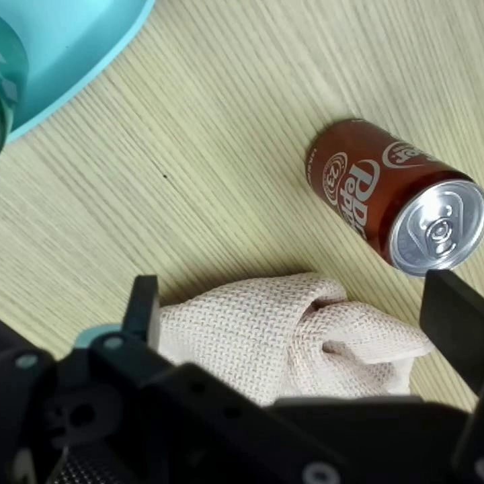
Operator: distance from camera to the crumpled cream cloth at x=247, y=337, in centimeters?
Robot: 34.0 cm
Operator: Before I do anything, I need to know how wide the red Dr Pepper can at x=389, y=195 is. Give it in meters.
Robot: 0.055 m
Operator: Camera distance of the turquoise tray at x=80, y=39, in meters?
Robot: 0.263 m
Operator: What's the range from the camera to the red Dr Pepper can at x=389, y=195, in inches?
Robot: 9.6 in
